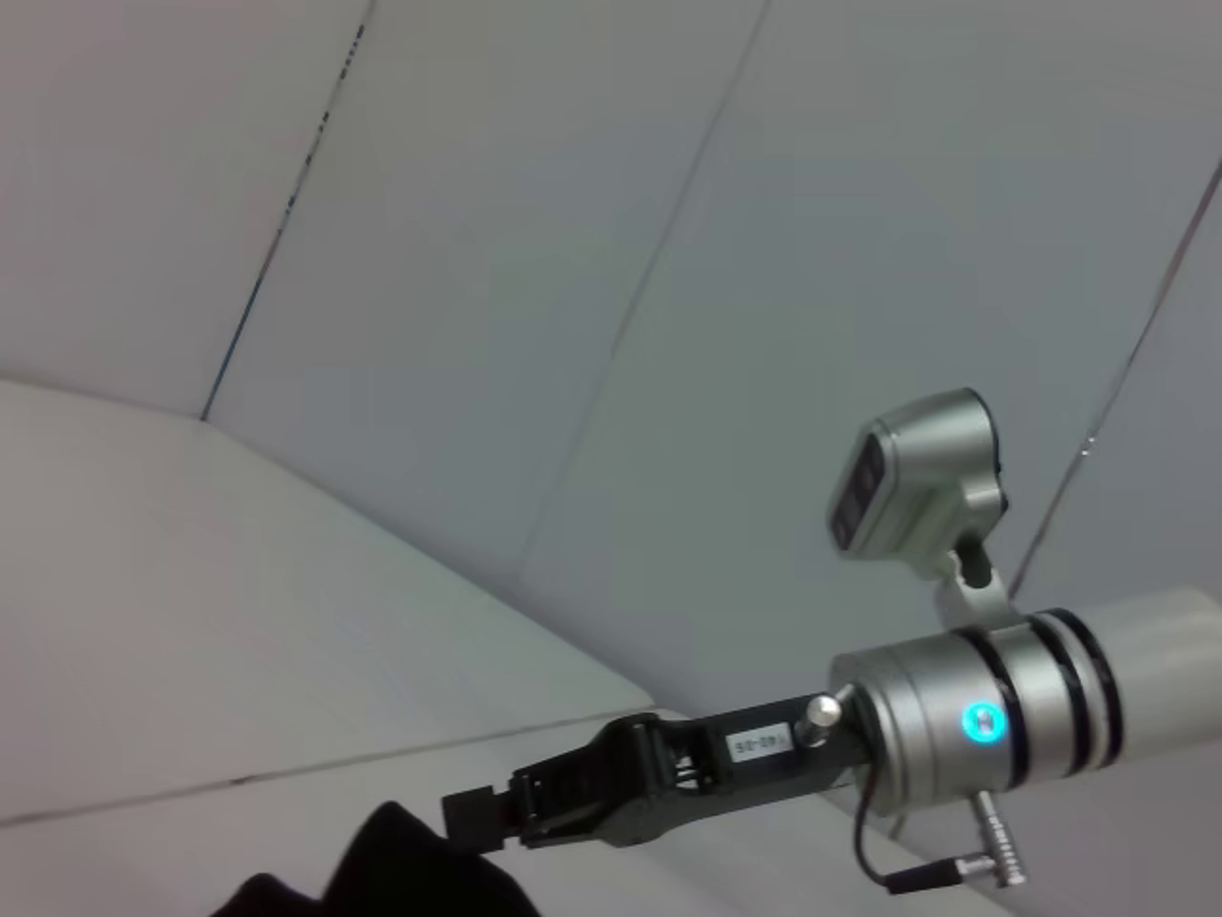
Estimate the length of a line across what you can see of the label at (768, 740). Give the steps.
Actual size ~ 2.2 cm
Edge pixels: (728, 750), (791, 735)
Size in pixels = sqrt((791 - 728)**2 + (750 - 735)**2) = 65 px
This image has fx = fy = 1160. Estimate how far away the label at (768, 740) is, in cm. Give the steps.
Depth = focal length * actual size / size in pixels = 1160 * 2.2 / 65 = 39.3 cm
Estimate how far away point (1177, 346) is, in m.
0.802
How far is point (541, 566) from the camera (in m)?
1.009
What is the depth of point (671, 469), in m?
0.962
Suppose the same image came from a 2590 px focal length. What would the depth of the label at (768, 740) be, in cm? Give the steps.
Depth = focal length * actual size / size in pixels = 2590 * 2.2 / 65 = 87.7 cm
